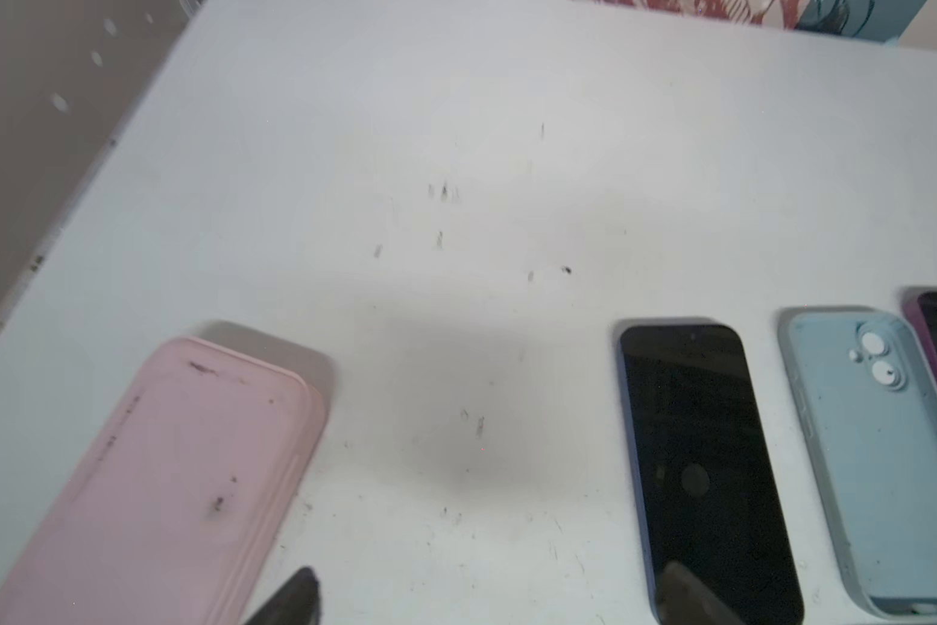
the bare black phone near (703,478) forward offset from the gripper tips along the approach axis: 0.098 m
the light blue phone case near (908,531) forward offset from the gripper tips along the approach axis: 0.087 m
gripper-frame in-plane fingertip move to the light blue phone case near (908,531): right by 0.219 m and down by 0.084 m
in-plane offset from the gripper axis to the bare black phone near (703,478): right by 0.113 m and down by 0.061 m
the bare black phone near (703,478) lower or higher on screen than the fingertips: higher
